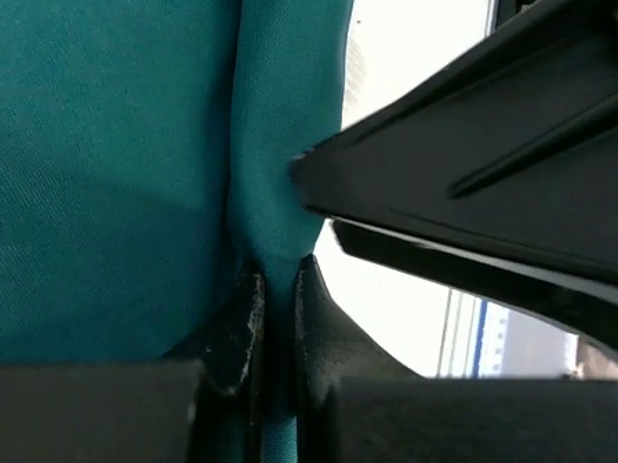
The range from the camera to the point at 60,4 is 3.8 in.
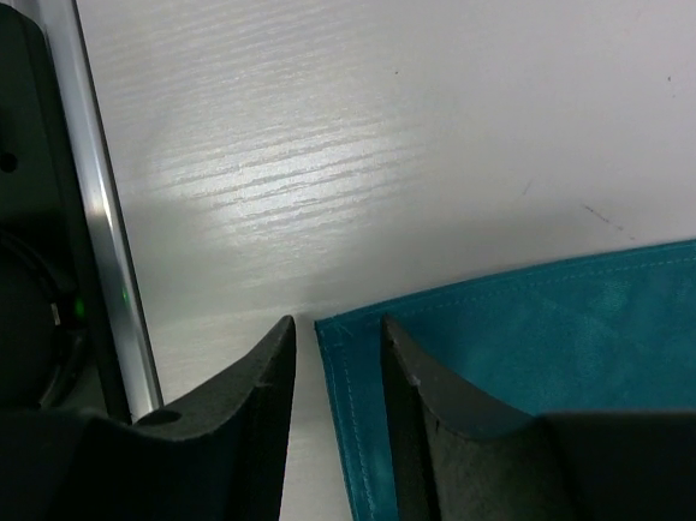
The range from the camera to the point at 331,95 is 6.0 in.
